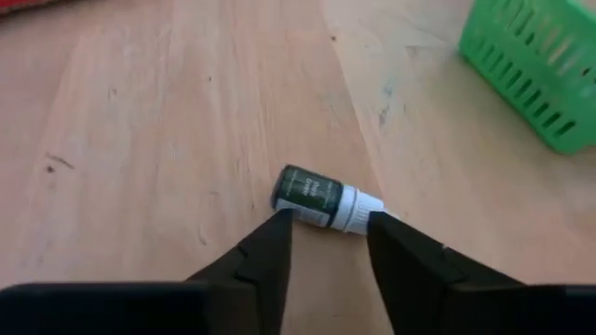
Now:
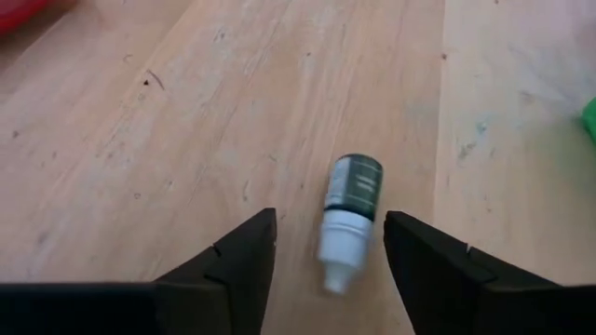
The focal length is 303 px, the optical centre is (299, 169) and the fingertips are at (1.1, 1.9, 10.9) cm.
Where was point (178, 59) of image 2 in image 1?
[76, 131]
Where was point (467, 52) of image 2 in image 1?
[351, 27]
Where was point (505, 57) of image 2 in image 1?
[383, 21]
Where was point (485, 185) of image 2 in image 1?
[410, 140]
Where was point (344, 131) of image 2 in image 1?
[272, 140]
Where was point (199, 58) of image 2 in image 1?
[99, 121]
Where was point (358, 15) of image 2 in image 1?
[242, 23]
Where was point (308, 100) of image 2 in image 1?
[227, 123]
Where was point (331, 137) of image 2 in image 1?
[263, 149]
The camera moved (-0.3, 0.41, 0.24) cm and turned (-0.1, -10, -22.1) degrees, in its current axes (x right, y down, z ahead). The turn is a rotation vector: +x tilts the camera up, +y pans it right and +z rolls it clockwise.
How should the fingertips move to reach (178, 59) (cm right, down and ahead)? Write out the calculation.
Same point in image 1: (76, 131)
Lens distortion: small
Corrected for the turn = (76, 131) rotated by (0.1, 10, 22.1) degrees = (174, 70)
Parallax in y = 70 - 59 = 11 px
Pixels from centre = 70 - 169 = -99 px
Depth = (focal length * move down - pixels from centre * move ahead) / parallax = (303 * 0.41 - (-99) * 0.24) / 11 = (124.23 - (-23.76)) / 11 = 147.99 / 11 = 13.5 cm
Right of the camera = (x - centre x) * depth / focal length = (178 - 299) * 13.5 / 303 = -5.4 cm
Down from the camera = (y - centre y) * depth / focal length = (59 - 169) * 13.5 / 303 = -4.9 cm
Offset = (right, down, depth) - fingertips = (-5.4, -4.9, 13.5) - (1.1, 1.9, 10.9) = (-6.5, -6.8, 2.6) cm
Between the fingers? no
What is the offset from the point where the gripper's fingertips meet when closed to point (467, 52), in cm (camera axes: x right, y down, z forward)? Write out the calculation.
Same point in image 1: (351, 27)
Lens distortion: small
Corrected for the turn = (351, 27) rotated by (0.1, 10, 22.1) degrees = (461, 60)
Parallax in y = 60 - 52 = 8 px, too small to triangulate
Depth ~ 17.7 cm
Right of the camera ~ 10.0 cm
Down from the camera ~ -6.9 cm
Offset = (right, down, depth) - fingertips = (10.0, -6.9, 17.7) - (1.1, 1.9, 10.9) = (8.9, -8.8, 6.8) cm
Between the fingers? no
